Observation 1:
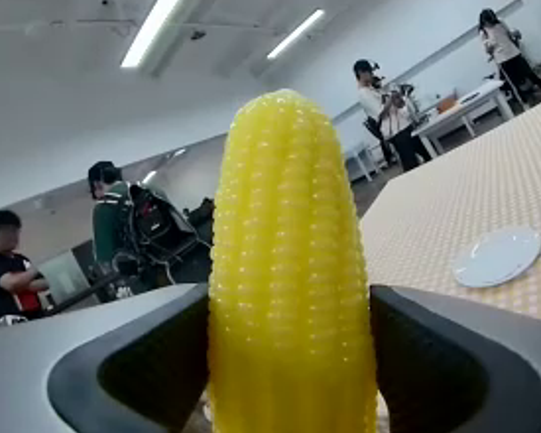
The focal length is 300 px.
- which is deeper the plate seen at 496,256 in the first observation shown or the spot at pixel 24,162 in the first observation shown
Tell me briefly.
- The more distant is the spot at pixel 24,162 in the first observation shown.
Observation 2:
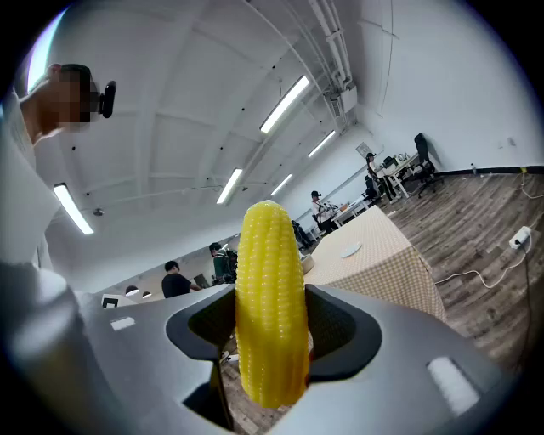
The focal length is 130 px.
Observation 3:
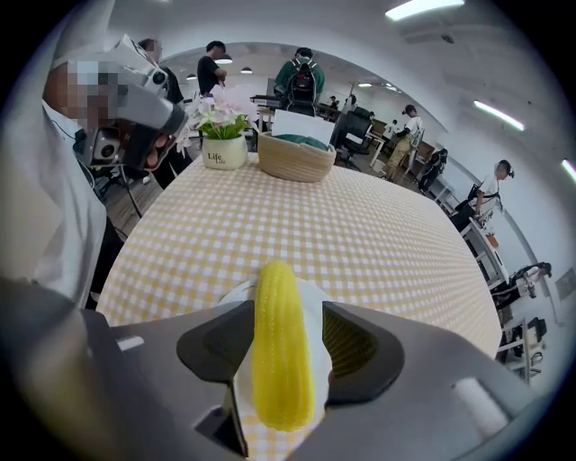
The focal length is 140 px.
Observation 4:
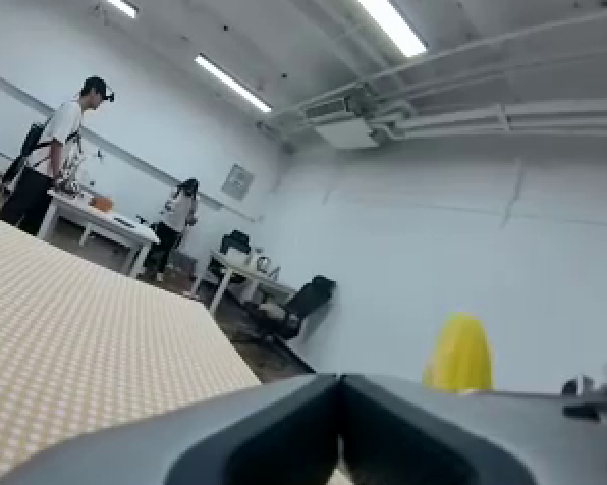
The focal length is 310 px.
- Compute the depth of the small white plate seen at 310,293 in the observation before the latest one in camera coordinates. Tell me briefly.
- 0.16 m, roughly.
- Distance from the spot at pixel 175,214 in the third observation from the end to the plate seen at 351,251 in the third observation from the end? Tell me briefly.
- Roughly 4.35 m.
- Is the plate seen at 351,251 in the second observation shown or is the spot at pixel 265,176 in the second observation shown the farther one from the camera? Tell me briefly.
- I think the spot at pixel 265,176 in the second observation shown.
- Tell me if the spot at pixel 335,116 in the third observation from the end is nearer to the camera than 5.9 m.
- yes
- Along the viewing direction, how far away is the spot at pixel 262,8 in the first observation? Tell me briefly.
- The camera is 3.79 m from the spot at pixel 262,8 in the first observation.
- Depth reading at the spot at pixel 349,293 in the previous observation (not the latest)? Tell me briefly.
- Around 0.17 m.
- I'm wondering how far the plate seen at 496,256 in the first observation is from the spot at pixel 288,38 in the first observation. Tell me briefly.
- I'd say 4.57 m.
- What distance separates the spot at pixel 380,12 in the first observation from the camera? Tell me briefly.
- Close to 4.11 m.
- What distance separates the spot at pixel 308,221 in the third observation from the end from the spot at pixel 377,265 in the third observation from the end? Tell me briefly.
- That's roughly 5.88 m.
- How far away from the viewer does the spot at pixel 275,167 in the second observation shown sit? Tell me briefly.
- Depth: 4.74 m.
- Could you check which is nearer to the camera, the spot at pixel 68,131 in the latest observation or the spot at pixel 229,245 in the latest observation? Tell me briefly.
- The spot at pixel 68,131 in the latest observation is closer to the camera.
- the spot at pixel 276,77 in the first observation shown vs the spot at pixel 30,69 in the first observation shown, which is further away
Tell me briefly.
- The farther one is the spot at pixel 276,77 in the first observation shown.
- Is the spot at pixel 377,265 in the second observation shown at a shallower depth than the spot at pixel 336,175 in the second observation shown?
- yes
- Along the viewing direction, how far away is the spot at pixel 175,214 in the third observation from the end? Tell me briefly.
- Roughly 3.37 m from the viewpoint.
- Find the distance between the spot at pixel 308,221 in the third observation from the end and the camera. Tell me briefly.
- Estimated at 6.14 m.
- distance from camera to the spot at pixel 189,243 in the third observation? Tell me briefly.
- It's roughly 0.18 m from the lens.
